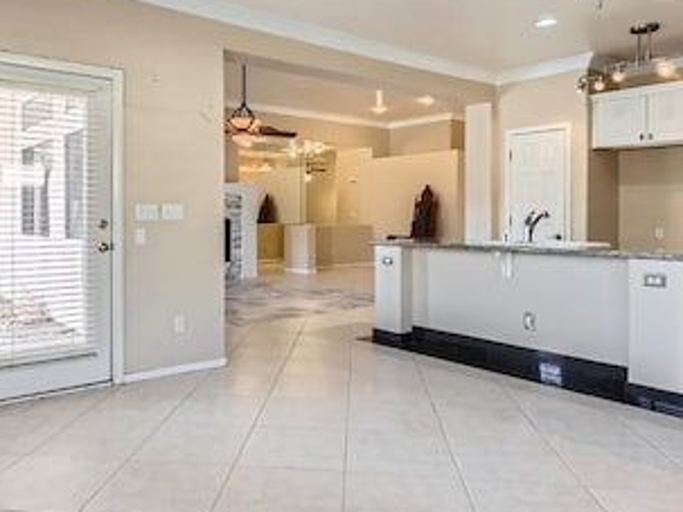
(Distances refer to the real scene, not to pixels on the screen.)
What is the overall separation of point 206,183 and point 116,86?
953 millimetres

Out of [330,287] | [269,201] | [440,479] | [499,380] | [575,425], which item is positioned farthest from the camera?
[269,201]

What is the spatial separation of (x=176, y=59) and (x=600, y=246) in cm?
333

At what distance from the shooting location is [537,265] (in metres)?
4.50

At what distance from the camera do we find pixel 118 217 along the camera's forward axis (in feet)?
12.8

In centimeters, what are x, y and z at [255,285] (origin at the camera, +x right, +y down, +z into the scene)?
(-144, 45, 972)

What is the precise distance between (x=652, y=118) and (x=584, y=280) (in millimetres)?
2531

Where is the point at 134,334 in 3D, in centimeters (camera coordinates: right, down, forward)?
(-145, 53, 406)

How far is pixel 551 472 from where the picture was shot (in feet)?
9.38

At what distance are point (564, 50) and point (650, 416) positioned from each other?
366 centimetres

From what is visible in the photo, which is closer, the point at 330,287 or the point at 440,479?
the point at 440,479

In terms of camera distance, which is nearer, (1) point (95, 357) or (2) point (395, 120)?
(1) point (95, 357)

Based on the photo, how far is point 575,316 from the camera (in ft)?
14.0

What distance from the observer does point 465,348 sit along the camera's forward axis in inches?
193

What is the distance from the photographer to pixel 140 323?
4.09 metres

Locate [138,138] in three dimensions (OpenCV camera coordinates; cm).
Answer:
(-142, -82, 399)

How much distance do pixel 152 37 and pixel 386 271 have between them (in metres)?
2.78

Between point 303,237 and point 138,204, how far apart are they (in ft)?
25.5

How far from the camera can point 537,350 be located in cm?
448

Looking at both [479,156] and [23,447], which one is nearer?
[23,447]

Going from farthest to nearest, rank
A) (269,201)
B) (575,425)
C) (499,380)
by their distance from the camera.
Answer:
(269,201), (499,380), (575,425)

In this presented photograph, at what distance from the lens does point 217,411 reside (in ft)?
11.6

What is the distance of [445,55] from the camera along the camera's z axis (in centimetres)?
600
